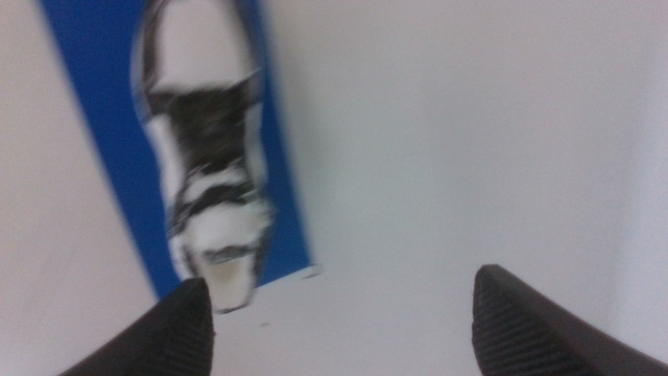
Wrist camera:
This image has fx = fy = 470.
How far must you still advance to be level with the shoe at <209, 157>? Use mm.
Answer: 112
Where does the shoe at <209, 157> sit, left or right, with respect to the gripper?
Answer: left
